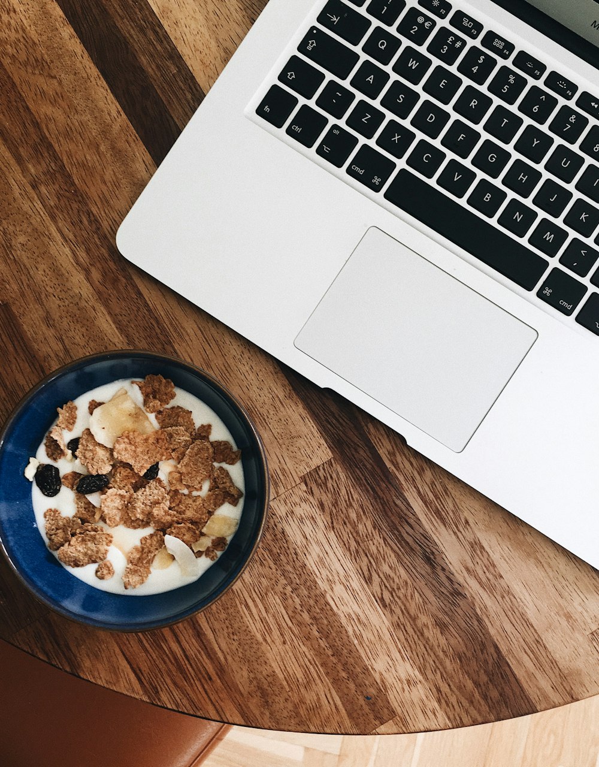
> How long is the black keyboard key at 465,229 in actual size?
9.1 centimeters
